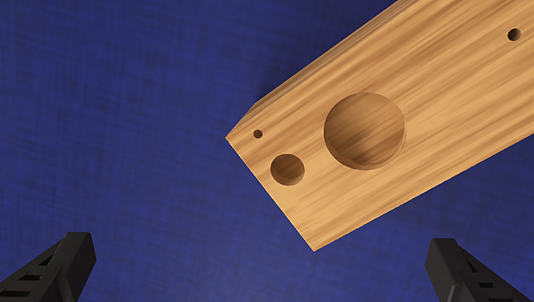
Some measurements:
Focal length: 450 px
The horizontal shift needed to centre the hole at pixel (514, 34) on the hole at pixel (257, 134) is 11.0 centimetres.
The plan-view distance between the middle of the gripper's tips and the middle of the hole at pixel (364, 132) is 2.8 centimetres.
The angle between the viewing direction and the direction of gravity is 23°.
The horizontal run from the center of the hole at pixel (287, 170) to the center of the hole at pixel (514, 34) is 10.6 centimetres.
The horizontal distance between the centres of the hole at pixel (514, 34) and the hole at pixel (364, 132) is 6.7 centimetres.
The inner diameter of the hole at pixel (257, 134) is 0.4 centimetres.
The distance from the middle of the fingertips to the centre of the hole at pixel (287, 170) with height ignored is 1.6 centimetres.
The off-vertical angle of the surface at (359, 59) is 90°.
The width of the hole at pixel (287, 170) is 1.6 centimetres.
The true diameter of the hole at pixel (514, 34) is 0.5 centimetres.
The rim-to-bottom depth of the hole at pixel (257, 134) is 0.3 centimetres.
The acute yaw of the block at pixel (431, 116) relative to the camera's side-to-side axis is 37°.
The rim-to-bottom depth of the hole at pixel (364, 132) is 1.1 centimetres.
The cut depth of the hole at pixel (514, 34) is 0.9 centimetres.
